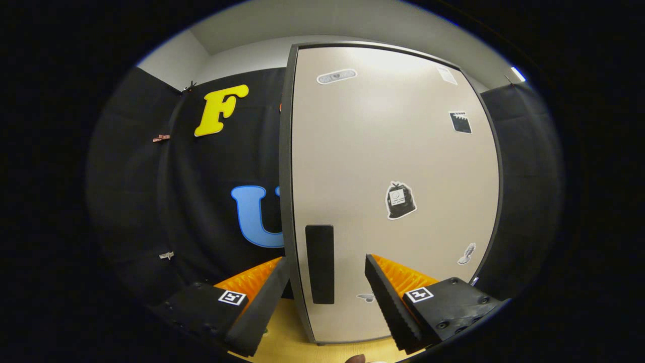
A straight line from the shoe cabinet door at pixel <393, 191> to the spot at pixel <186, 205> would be 79 centimetres long.
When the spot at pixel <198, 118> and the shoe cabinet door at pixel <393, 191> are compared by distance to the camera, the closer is the shoe cabinet door at pixel <393, 191>.
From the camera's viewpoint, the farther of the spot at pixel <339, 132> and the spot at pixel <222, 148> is the spot at pixel <222, 148>.
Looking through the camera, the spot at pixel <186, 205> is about 54 centimetres away.
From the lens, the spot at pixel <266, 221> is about 57 centimetres away.
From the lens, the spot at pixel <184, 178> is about 54 centimetres away.
